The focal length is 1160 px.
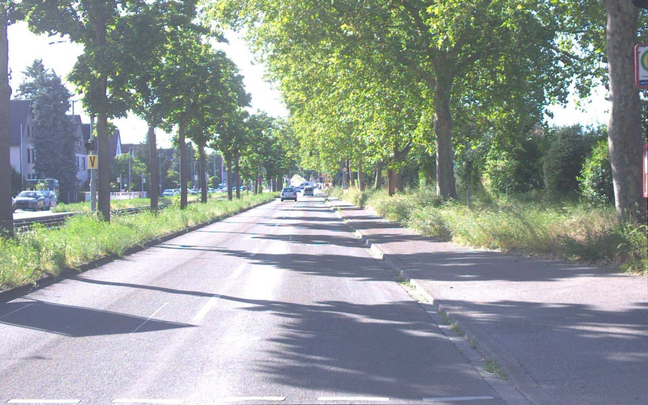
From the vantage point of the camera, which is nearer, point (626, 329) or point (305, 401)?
point (305, 401)

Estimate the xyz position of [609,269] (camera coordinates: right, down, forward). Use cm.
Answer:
(431, 106, 1734)

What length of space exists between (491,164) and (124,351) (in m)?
58.7

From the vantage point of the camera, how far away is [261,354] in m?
10.3

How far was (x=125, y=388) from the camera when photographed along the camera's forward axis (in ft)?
28.2

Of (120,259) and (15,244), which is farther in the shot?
(120,259)

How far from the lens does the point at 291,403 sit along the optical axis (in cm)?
801

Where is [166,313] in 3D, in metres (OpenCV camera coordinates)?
(-1.85, 1.36, 13.71)

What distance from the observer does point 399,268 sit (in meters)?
20.9

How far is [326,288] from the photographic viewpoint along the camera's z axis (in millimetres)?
16835

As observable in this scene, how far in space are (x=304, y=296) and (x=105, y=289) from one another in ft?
10.6

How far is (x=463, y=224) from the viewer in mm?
27414

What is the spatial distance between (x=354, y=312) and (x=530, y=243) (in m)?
9.54

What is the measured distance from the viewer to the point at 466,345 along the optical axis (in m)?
10.9

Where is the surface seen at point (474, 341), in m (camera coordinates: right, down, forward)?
(1.46, 1.36, 11.08)

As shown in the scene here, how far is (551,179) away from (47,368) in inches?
1934

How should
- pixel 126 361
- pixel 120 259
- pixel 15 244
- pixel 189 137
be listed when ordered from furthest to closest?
pixel 189 137, pixel 120 259, pixel 15 244, pixel 126 361

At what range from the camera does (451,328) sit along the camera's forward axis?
12125 millimetres

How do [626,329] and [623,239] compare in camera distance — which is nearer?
[626,329]

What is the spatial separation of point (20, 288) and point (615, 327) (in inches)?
328

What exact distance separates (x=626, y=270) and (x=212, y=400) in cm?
1018

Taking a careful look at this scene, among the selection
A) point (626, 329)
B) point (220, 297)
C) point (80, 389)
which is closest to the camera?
point (80, 389)

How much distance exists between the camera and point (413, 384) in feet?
28.8
